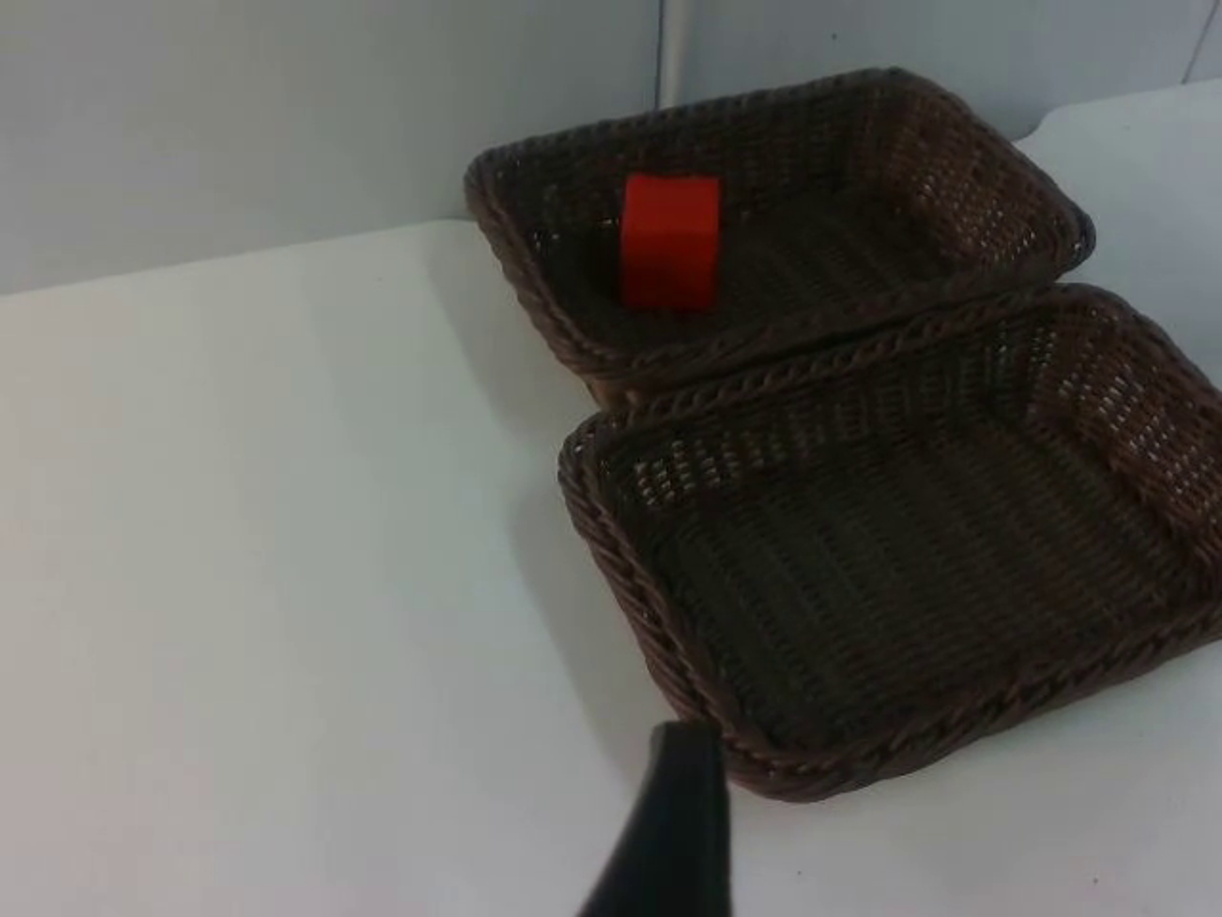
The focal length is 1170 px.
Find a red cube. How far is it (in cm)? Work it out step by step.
Pixel: (673, 239)
Endpoints: (666, 308), (671, 176)
Size in the image = √((671 − 666)² + (308 − 176)²) = 132 px
True size ≈ 6.8 cm
Depth = focal length × true size ÷ size in the image = 1170 × 6.8 ÷ 132 = 60.3 cm
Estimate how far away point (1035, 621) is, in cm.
50.4
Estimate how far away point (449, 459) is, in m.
0.58
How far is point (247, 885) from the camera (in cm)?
43.3
